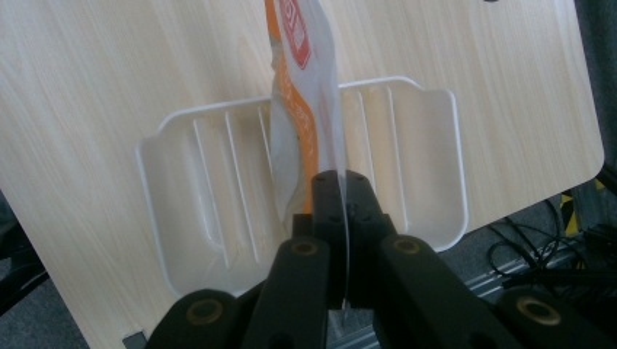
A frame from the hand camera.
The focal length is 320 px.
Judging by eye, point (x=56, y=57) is 10.8 inches from the camera.
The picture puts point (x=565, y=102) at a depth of 13.2 inches.
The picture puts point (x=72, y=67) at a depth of 10.9 inches.
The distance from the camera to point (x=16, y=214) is 11.2 inches.
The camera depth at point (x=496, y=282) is 40.3 inches.
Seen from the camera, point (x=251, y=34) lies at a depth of 11.4 inches.
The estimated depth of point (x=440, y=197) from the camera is 10.5 inches.
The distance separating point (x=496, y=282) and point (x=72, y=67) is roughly 47.2 inches.
